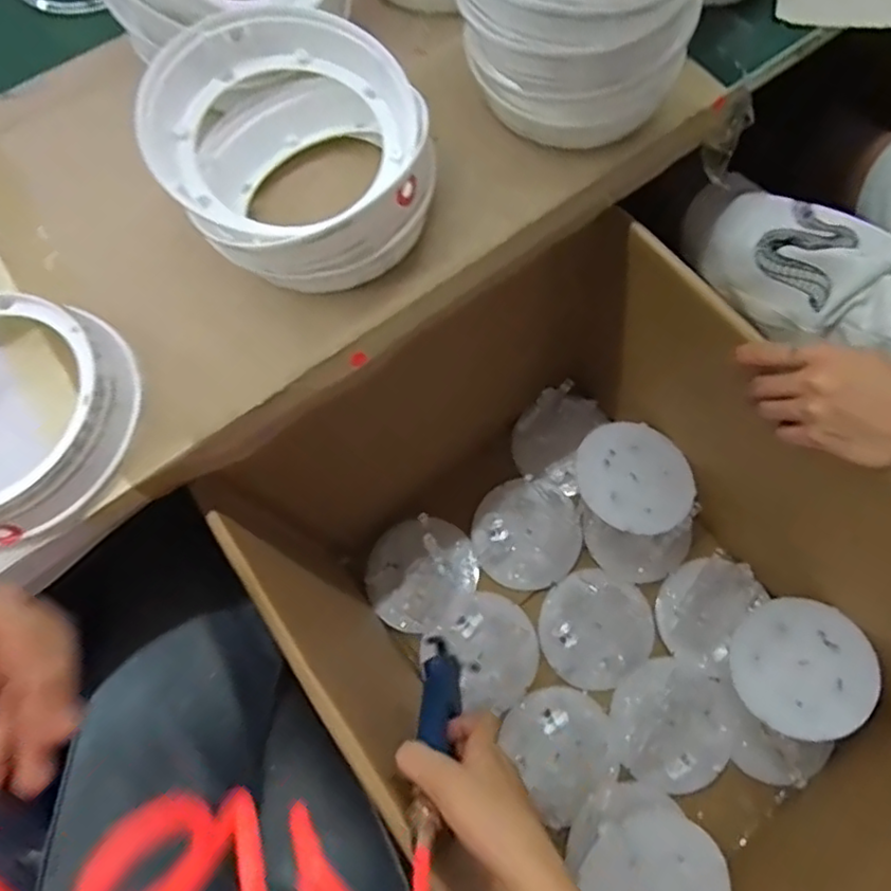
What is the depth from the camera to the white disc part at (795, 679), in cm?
63.8
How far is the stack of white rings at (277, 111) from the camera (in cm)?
42.5
